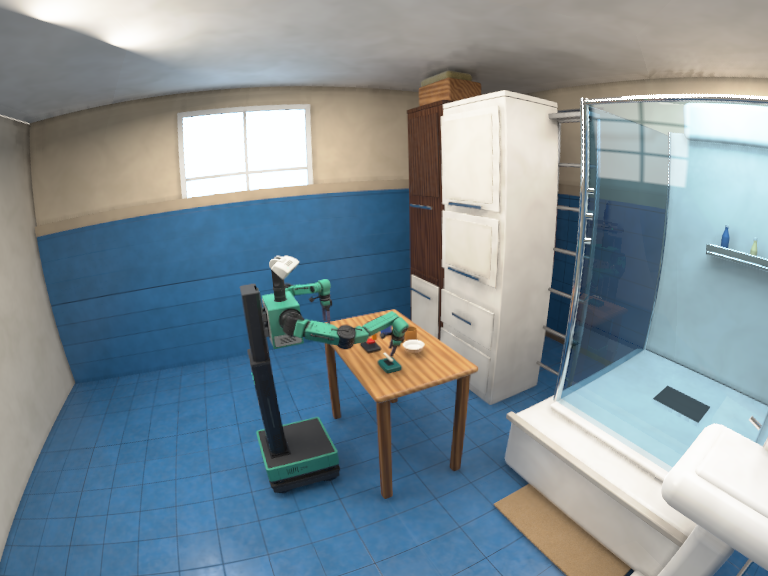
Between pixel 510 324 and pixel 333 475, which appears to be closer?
pixel 333 475

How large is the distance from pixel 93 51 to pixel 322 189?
8.220 feet

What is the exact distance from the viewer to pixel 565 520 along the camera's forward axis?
5.296ft

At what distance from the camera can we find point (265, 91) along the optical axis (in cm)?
314.9

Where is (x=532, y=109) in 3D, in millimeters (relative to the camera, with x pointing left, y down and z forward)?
(-1015, -1220, 2215)

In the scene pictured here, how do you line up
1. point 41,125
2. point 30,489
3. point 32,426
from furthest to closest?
point 41,125 → point 32,426 → point 30,489

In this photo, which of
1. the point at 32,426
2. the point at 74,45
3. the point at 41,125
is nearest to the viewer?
the point at 74,45

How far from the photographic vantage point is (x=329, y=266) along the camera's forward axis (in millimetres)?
3885

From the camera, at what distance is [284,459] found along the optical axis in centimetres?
195.4

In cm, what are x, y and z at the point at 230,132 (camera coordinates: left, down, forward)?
(145.1, -147.0, 311.9)

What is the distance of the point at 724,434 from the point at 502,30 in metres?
2.422

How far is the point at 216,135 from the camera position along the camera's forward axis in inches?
120.86

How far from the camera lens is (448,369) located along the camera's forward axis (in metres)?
1.885

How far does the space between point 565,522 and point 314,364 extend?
8.586 ft

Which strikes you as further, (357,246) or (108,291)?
(357,246)

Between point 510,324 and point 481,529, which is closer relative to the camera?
point 481,529

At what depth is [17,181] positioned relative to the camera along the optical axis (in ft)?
6.805

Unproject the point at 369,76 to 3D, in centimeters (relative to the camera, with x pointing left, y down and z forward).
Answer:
(13.5, -196.4, 308.9)

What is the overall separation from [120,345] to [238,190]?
1990 mm

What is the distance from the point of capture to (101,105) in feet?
8.111

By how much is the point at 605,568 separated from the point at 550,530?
0.392 metres

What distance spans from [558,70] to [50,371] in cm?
530.1

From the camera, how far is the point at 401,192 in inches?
157.91
